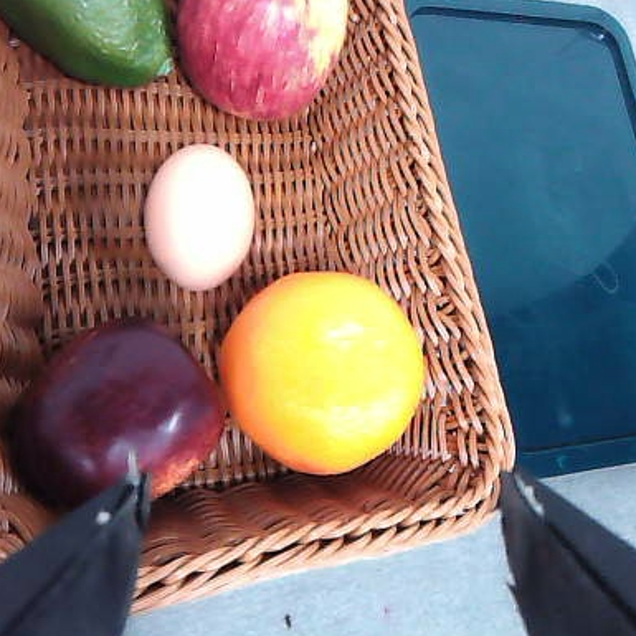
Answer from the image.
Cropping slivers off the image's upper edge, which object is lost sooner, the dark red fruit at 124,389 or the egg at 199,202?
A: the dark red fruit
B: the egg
B
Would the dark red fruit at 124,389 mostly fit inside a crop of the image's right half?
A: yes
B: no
B
